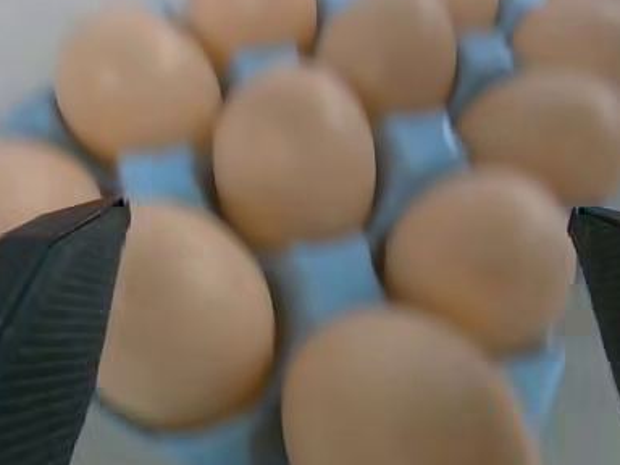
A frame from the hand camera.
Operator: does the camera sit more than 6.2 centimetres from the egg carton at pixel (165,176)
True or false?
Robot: True
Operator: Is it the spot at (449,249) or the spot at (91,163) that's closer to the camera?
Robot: The spot at (449,249)
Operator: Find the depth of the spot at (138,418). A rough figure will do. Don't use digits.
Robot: Twelve centimetres
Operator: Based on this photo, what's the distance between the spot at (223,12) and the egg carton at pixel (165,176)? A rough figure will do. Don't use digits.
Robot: Five centimetres
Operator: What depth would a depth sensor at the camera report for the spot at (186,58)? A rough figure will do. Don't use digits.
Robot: Sixteen centimetres
